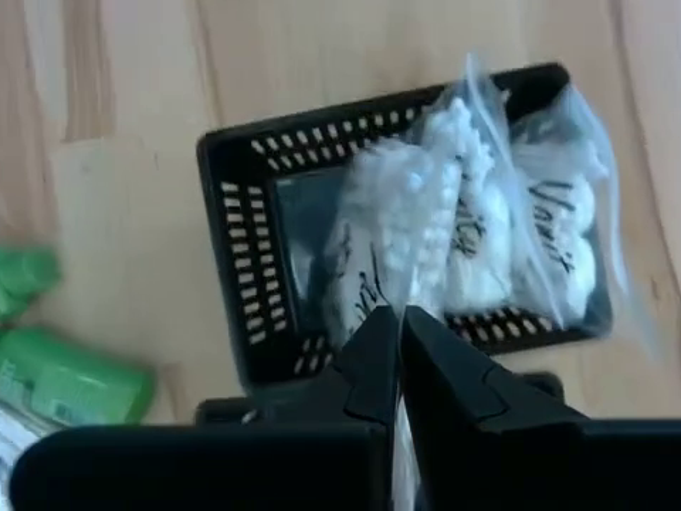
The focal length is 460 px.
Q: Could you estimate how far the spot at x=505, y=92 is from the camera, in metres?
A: roughly 0.186 m
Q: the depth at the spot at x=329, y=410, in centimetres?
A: roughly 6.1 cm
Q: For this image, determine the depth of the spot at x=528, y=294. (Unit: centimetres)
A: roughly 18.2 cm
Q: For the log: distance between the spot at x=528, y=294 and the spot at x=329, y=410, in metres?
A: roughly 0.143 m
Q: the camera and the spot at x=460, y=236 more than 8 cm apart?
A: yes
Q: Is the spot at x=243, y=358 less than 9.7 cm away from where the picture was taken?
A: no
